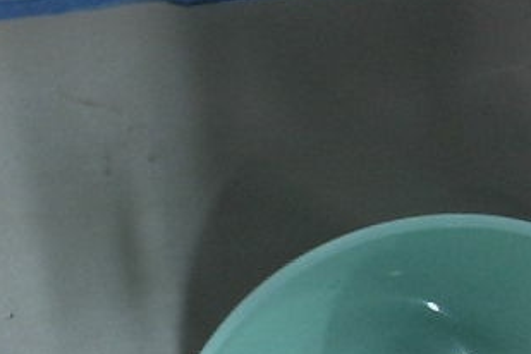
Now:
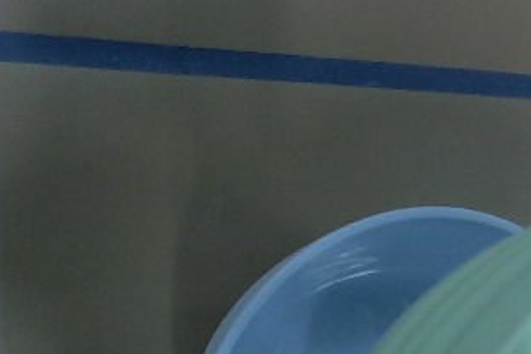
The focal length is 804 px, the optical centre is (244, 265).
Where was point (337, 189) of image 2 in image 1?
out of view
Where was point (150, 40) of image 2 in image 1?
out of view
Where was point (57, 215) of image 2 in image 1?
out of view
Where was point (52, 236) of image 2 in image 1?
out of view
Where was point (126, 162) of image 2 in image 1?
out of view
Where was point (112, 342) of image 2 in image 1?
out of view
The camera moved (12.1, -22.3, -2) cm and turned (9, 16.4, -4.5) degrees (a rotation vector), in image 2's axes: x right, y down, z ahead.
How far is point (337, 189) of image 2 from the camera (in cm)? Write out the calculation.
Match in image 1: out of view, so can't triangulate
Depth by eye ≈ 31.7 cm
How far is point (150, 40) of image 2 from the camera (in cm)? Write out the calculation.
Match in image 1: out of view, so can't triangulate
Depth by eye ≈ 29.0 cm
